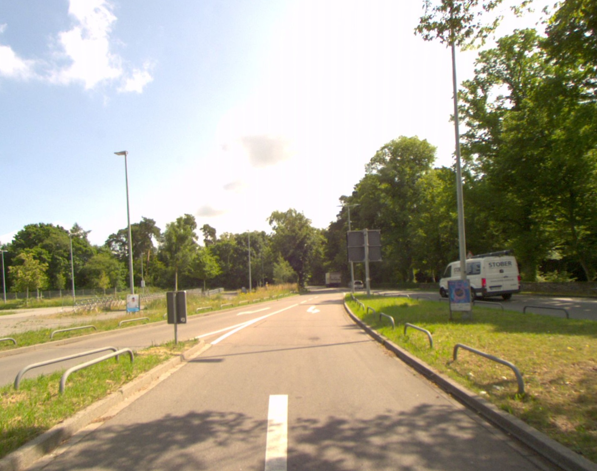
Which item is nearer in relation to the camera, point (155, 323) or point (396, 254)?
point (155, 323)

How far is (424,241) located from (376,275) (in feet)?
85.0

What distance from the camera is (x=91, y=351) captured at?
1015 centimetres

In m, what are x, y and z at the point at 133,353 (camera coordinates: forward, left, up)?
(9.10, 4.09, -2.91)

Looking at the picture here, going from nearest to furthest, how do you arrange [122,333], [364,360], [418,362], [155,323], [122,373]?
1. [122,373]
2. [418,362]
3. [364,360]
4. [122,333]
5. [155,323]

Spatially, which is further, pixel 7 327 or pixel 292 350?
pixel 7 327

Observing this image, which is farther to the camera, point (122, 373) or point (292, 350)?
point (292, 350)

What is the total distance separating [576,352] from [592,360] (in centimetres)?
63

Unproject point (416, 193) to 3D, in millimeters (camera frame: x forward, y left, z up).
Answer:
(61247, -17906, 6152)

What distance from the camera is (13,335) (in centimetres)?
1447

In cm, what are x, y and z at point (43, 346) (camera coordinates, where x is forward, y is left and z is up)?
(1077, 751, -326)

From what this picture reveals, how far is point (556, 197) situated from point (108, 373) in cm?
2887

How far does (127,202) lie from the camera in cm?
1977

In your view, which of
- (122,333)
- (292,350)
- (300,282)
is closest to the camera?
(292,350)

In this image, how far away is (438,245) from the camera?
1855 inches

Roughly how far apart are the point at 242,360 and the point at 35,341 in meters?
8.18

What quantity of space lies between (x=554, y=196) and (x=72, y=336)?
27167 millimetres

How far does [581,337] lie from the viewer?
27.1 feet

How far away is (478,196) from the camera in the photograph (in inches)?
1366

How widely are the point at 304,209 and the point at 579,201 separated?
44485 mm

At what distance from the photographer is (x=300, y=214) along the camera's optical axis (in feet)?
215

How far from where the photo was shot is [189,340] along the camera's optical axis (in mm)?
11101

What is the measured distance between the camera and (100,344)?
11.5 metres
